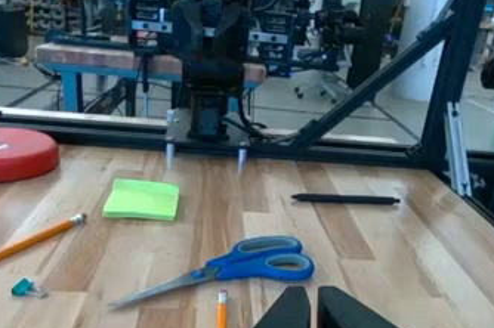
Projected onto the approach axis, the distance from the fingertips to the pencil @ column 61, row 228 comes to 0.344 m.
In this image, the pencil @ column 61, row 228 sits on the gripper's left.
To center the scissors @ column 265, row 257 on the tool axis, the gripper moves 0.022 m left and 0.124 m down.
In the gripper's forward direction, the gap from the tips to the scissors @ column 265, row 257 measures 0.316 m.
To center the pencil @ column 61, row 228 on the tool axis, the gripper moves 0.223 m left and 0.106 m down.
